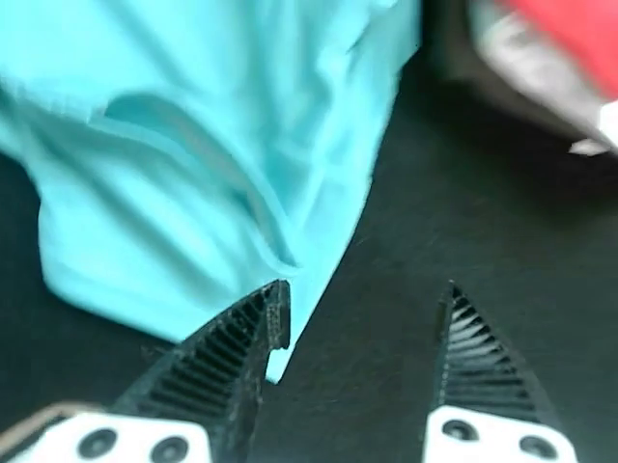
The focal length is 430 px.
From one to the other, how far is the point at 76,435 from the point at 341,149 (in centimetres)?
16.4

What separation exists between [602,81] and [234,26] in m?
0.160

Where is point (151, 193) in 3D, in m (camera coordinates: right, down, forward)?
(-0.072, -0.017, 0.187)

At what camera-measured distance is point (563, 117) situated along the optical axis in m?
0.217

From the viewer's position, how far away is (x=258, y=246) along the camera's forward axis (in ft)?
0.644

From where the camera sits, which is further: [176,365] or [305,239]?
[305,239]

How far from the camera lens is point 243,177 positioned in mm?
190

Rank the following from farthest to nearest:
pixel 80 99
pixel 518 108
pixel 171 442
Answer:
pixel 518 108, pixel 80 99, pixel 171 442

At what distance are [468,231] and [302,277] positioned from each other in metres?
0.095

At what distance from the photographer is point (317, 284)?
21.0cm

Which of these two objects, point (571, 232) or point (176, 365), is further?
point (571, 232)

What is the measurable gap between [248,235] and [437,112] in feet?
0.379

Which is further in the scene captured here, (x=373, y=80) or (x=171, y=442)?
(x=373, y=80)

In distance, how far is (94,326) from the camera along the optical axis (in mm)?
187

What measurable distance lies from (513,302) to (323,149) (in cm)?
13.7

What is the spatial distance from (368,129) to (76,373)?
0.561 feet

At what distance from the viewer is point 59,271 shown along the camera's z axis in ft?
0.588

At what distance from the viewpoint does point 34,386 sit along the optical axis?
181mm

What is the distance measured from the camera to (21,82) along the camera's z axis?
0.170 m

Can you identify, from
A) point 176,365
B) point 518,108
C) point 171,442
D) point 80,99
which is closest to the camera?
point 171,442

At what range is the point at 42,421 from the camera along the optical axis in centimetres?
18.0

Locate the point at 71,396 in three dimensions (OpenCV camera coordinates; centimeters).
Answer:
(-10.5, 7.0, 18.5)

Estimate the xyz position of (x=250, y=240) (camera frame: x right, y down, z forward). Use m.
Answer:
(-0.031, 0.004, 0.196)
